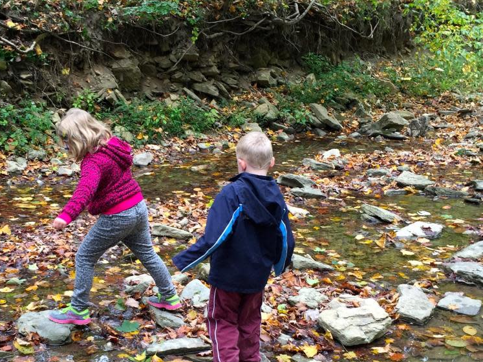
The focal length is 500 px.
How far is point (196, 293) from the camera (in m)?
4.25
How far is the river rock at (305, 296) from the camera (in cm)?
412.5
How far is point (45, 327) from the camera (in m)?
3.63
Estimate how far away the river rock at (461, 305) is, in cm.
393.2
